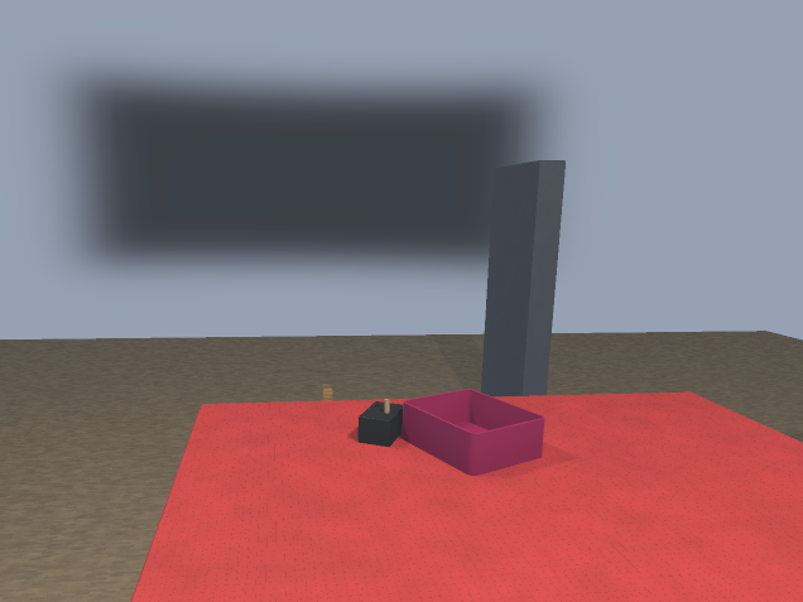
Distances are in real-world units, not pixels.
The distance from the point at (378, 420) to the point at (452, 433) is 10.7cm.
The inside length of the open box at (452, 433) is 13.8cm.
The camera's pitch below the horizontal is 9 deg.
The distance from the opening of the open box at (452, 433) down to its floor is 4.8cm.
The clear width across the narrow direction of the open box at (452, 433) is 11.5cm.
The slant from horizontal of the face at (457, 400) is 90 deg.
